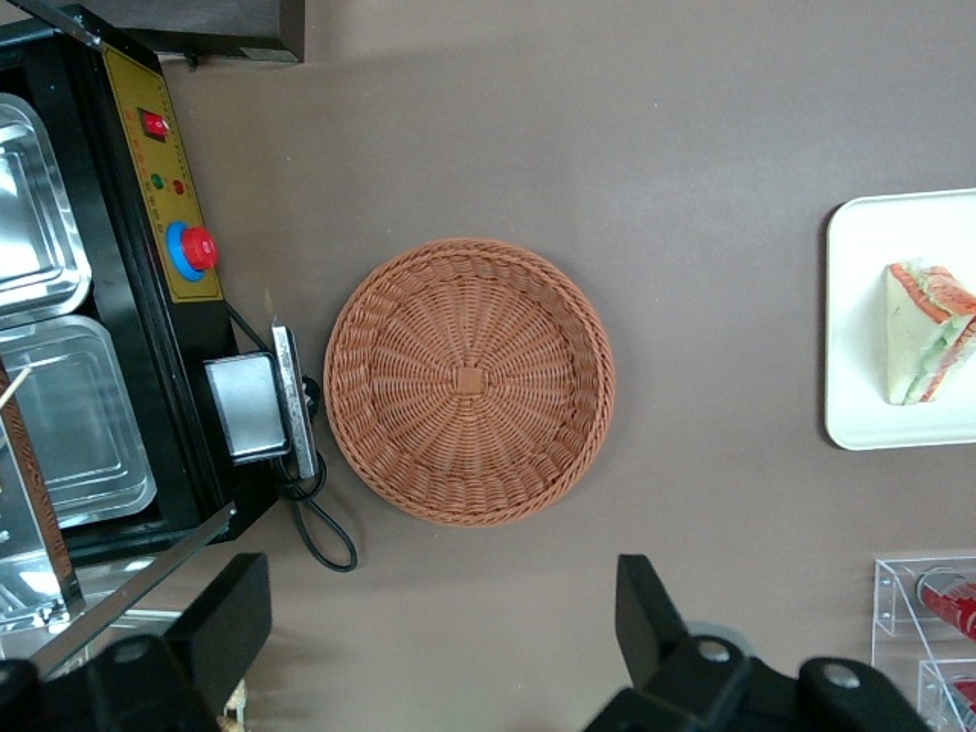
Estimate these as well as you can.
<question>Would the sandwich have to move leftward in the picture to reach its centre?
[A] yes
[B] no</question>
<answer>A</answer>
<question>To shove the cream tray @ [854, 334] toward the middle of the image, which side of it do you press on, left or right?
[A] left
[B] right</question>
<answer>B</answer>
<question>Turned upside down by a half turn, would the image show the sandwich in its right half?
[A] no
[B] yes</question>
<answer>A</answer>
